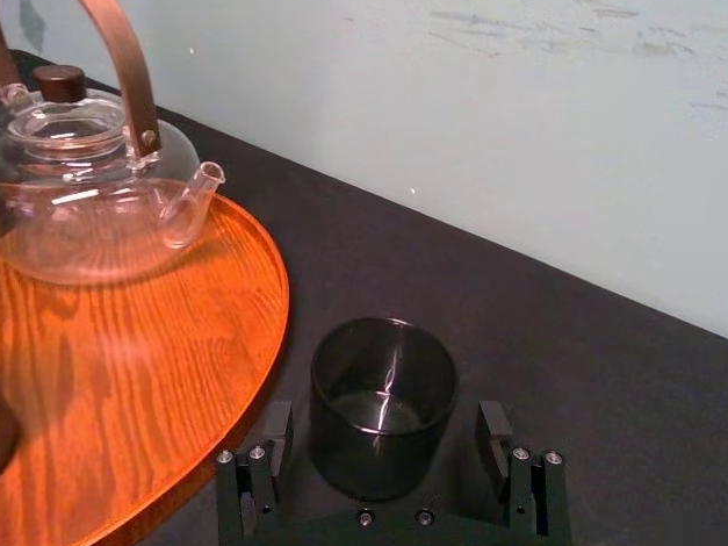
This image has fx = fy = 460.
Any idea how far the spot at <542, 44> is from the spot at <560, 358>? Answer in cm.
Looks like 21.7 cm.
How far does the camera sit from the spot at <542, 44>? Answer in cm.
The spot at <542, 44> sits about 31.7 cm away.
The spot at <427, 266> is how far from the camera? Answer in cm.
I'd say 36.9 cm.
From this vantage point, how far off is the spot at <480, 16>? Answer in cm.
Estimated at 33.1 cm.
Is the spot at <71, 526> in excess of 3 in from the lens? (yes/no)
yes
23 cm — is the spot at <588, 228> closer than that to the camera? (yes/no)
no
